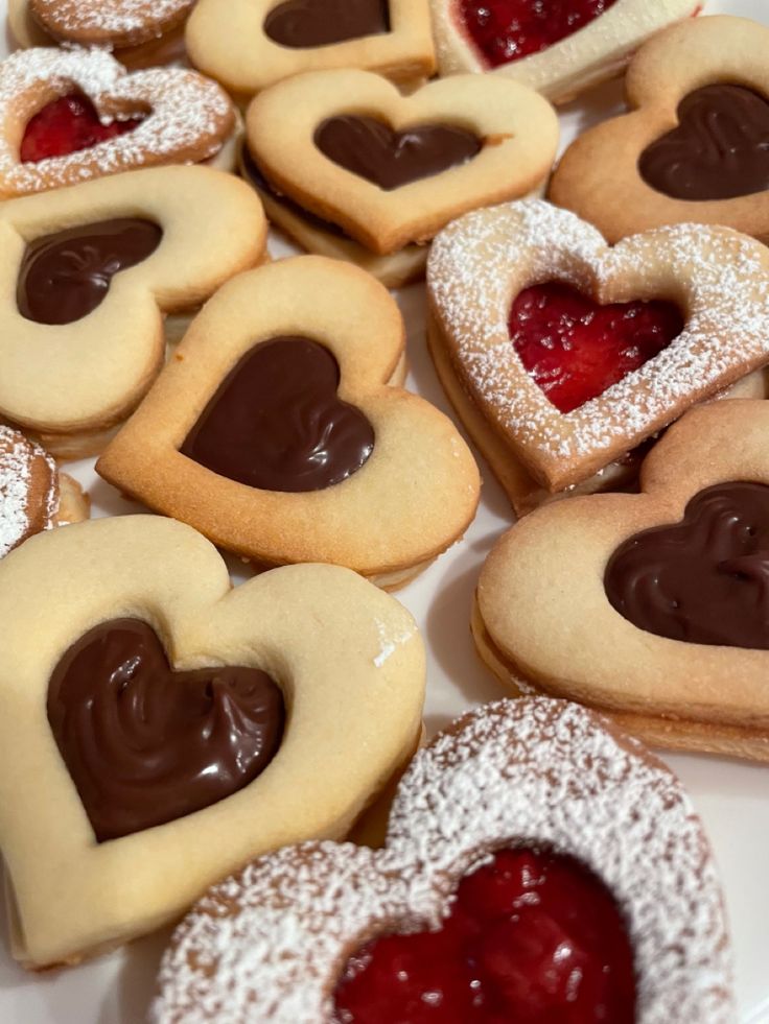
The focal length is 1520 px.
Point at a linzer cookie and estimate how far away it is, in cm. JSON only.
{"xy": [301, 431], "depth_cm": 25.7}
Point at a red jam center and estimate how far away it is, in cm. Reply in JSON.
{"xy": [586, 339], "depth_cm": 27.6}
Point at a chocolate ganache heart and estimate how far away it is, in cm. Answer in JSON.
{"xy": [157, 728], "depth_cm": 22.8}
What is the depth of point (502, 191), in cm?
29.0
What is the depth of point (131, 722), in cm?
22.8
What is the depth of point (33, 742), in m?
0.227
